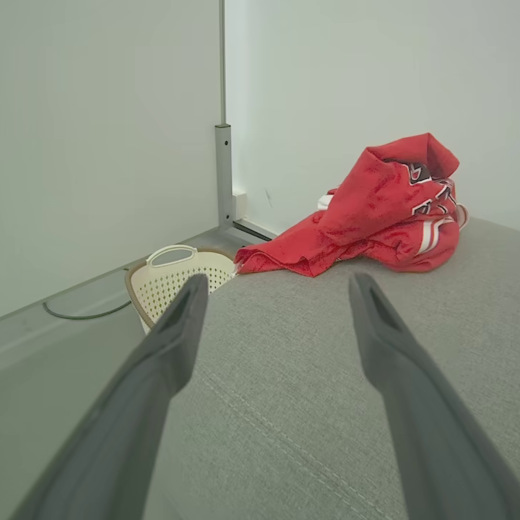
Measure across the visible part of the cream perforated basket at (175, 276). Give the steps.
Real size: about 21.7 cm
Edges: (133, 303), (217, 250)
Apparent size = sqrt((217 - 133)^2 + (303 - 250)^2) = 99 px
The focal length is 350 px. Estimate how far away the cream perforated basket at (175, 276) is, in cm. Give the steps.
Distance = focal length * real size / apparent size = 350 * 21.7 / 99 = 76.7 cm
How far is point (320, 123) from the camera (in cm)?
85.6
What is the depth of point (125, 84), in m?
0.718
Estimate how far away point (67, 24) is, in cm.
59.9
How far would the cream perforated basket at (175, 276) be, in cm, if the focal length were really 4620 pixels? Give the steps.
Distance = focal length * real size / apparent size = 4620 * 21.7 / 99 = 1012.7 cm
